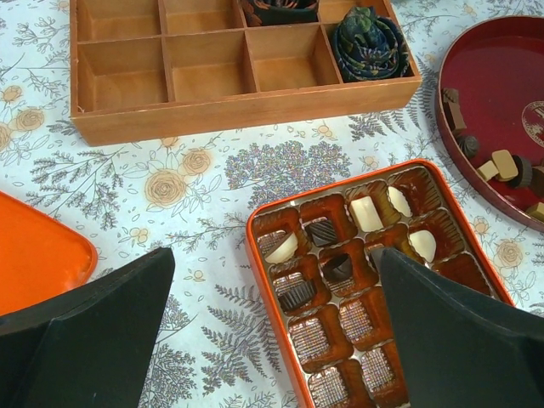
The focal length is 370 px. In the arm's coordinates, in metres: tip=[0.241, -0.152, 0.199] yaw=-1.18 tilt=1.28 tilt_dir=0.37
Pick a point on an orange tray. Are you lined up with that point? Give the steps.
Orange tray: pixel (3, 258)
Going straight down, the gripper lands at: (259, 313)
Error right in the image ≈ -0.224 m
Error up in the image ≈ 0.040 m
Image right, in the arm's axes = (cos(yaw), sin(yaw)) = (cos(-1.18), sin(-1.18)) = (0.381, -0.925)
Image up, in the arm's axes = (-sin(yaw), cos(yaw)) = (0.925, 0.381)
Move = error right × image right + error up × image up = -0.224 × (0.381, -0.925) + 0.040 × (0.925, 0.381) = (-0.048, 0.222) m
Target = tip + move = (0.241, -0.152) + (-0.048, 0.222) = (0.193, 0.070) m
Length of the move = √((-0.048)² + 0.222²) = 0.227 m
Lined up (within 0.02 m)? 0.227 ≥ 0.02, so no
